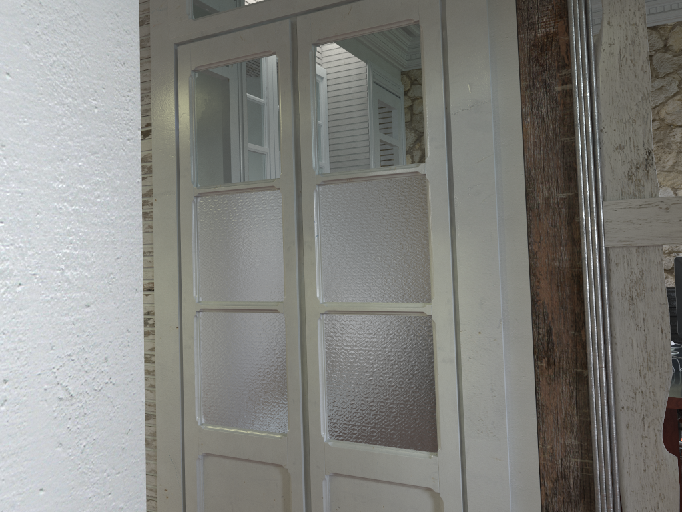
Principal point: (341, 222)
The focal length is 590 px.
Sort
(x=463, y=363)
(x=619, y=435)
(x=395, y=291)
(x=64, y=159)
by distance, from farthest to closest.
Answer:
(x=395, y=291), (x=463, y=363), (x=619, y=435), (x=64, y=159)

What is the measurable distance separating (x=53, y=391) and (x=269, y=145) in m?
1.73

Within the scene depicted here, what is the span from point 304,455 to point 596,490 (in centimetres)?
87

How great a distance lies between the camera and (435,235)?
1.71m

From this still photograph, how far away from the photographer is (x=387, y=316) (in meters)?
1.78

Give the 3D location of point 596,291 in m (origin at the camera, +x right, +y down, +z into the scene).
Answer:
(0.65, 0.17, 1.51)

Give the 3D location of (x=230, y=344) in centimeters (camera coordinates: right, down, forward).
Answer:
(-38, 42, 205)

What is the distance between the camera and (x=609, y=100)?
1532mm

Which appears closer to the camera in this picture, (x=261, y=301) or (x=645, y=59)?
(x=645, y=59)

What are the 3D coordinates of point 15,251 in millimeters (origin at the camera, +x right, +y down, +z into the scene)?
(-162, 14, 294)

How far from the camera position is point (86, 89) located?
0.34 m

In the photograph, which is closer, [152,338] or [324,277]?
[324,277]

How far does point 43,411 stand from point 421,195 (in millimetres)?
1508

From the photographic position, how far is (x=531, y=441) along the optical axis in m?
1.58

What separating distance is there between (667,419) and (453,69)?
218 centimetres

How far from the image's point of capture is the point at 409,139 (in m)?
1.77

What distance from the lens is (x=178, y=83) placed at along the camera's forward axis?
221 centimetres

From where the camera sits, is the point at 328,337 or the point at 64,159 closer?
the point at 64,159

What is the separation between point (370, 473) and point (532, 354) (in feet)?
2.01

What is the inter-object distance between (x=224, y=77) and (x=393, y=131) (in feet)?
2.28

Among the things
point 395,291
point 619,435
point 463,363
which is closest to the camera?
point 619,435

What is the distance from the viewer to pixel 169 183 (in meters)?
2.18

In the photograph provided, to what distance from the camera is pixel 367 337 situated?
1812 mm
